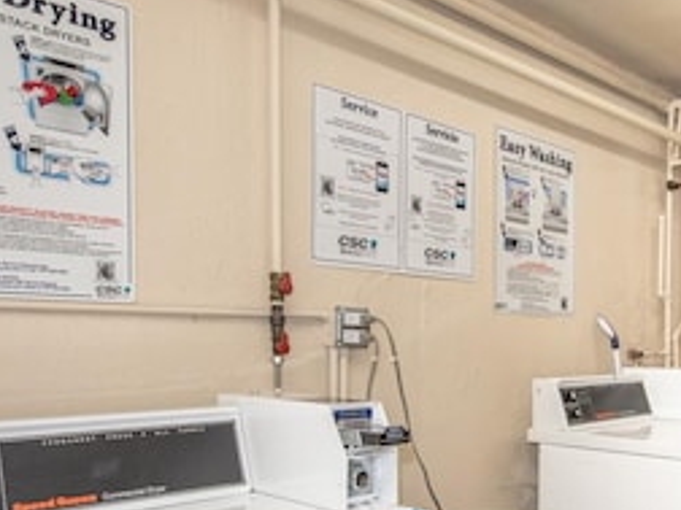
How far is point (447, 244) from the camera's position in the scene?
8.68ft

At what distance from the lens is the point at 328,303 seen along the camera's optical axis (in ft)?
7.66

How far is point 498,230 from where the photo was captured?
282 centimetres

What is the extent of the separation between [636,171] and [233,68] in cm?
200

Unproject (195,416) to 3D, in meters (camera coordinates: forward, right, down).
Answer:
(1.73, -0.28, 0.34)

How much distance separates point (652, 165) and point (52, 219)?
2.61m

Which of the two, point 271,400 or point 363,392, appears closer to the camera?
point 271,400

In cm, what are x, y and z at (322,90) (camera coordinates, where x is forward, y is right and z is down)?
(236, -3, -46)

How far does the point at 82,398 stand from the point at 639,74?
2688 millimetres

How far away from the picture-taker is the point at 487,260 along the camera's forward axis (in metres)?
2.77

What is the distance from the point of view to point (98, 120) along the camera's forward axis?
1975 mm

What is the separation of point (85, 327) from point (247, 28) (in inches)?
34.0

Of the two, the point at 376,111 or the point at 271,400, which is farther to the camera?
the point at 376,111

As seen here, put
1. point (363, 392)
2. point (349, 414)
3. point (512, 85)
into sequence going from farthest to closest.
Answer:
point (512, 85)
point (363, 392)
point (349, 414)

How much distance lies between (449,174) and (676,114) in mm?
1554

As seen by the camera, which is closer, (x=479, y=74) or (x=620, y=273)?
(x=479, y=74)

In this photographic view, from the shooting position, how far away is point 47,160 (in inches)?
74.9

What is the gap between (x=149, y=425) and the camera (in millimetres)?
1671

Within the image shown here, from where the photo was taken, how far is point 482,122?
2780mm

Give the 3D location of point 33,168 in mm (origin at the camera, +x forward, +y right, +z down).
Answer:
(1884, -618, -173)

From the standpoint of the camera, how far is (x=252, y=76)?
2.21 meters

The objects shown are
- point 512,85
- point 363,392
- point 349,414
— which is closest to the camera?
point 349,414

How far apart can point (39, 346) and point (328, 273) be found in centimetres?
77
